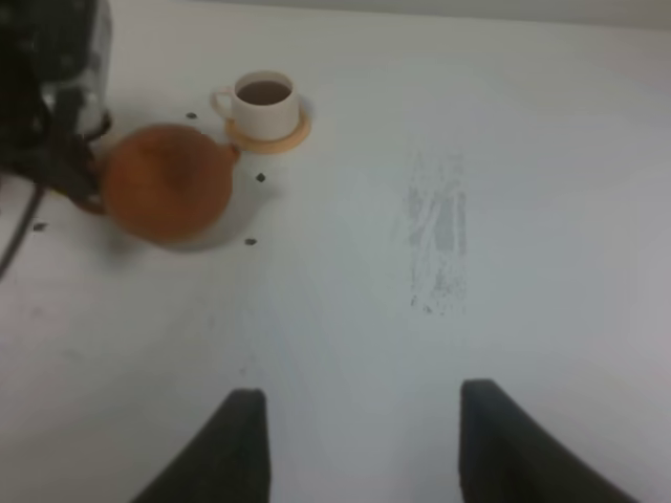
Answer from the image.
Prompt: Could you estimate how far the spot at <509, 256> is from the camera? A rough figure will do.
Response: Around 44 cm.

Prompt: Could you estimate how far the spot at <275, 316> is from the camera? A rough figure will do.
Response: Around 41 cm.

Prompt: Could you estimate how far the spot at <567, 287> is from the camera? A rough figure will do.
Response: Around 42 cm.

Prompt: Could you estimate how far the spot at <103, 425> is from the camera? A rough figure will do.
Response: Around 36 cm.

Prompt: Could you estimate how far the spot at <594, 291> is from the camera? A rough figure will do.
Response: Around 42 cm.

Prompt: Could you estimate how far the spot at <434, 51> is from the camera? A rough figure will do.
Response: Around 64 cm.

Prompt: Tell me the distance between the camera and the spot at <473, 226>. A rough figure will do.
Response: Roughly 47 cm.

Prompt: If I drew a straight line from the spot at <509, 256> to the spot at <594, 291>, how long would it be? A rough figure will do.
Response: They're about 6 cm apart.

